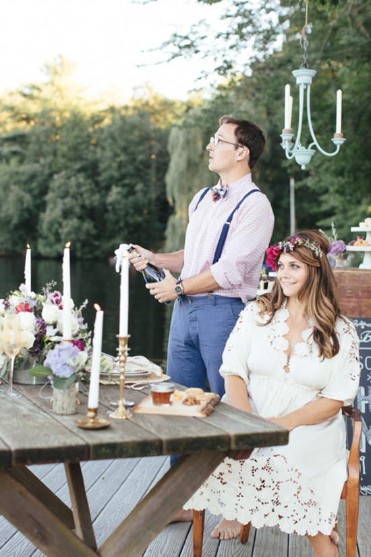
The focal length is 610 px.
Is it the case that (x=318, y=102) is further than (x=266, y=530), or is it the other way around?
(x=318, y=102)

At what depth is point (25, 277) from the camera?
210 centimetres

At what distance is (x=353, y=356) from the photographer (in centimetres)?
210

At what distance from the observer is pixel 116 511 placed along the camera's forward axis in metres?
2.55

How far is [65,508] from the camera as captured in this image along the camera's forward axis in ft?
7.39

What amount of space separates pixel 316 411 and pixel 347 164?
9483mm

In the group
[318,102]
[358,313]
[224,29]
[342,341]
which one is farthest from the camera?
[318,102]

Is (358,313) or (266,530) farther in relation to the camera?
(358,313)

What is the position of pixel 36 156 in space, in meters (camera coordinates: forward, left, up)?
(31.20, 7.63, 6.28)

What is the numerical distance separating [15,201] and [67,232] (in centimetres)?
362

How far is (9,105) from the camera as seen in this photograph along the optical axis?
31.7m

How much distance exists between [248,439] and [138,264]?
114 cm

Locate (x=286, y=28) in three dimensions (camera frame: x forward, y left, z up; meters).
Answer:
(9.63, -1.60, 3.96)

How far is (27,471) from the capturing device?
2119mm

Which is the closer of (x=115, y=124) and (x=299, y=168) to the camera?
(x=299, y=168)

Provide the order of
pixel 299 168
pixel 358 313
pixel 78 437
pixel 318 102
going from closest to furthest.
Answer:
pixel 78 437, pixel 358 313, pixel 318 102, pixel 299 168

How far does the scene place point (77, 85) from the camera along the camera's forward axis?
31938mm

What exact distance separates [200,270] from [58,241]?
87.8ft

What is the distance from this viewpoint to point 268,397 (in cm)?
214

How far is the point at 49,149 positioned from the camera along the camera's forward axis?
100ft

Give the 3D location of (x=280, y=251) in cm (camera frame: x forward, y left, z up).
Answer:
(224, -35, 10)

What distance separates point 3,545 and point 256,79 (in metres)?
9.62

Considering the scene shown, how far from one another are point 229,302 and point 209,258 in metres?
0.19
